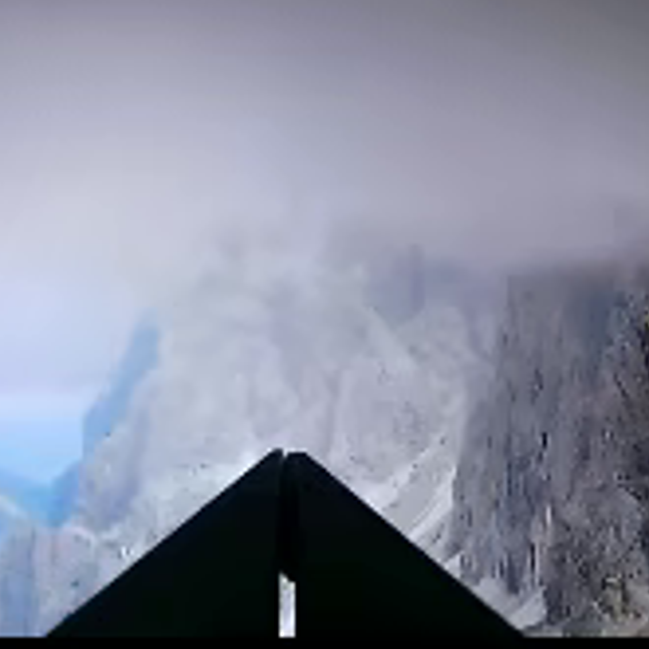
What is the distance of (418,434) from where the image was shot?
1.857 ft

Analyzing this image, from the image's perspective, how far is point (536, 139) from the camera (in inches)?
25.32

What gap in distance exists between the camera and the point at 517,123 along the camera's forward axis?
644 millimetres

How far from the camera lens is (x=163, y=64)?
1.990 ft

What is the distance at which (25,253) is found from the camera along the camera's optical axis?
1.817ft

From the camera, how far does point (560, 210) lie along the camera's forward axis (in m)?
0.631

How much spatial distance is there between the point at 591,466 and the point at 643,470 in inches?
1.27

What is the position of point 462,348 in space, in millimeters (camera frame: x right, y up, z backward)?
(85, -15, -590)

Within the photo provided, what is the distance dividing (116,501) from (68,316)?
11.2cm

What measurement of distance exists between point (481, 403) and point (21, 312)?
0.918 feet

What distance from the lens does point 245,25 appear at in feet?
2.048

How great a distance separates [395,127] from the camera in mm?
625

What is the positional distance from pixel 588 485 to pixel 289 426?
183mm

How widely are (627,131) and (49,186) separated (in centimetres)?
38.8

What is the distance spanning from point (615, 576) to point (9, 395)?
0.365 meters

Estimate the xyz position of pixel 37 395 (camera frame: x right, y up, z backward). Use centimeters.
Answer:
(-16.4, -4.0, -53.2)

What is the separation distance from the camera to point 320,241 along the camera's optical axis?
59.4 centimetres

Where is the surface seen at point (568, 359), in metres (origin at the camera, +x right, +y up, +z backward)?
(0.152, -0.022, -0.600)
